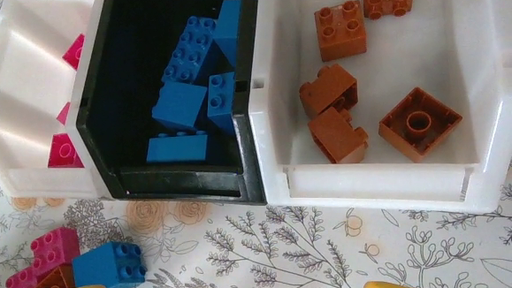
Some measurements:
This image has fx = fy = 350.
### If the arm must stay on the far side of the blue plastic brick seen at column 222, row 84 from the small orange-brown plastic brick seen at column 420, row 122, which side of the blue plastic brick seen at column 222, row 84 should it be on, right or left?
left

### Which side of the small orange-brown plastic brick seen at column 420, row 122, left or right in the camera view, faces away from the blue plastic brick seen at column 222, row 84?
right

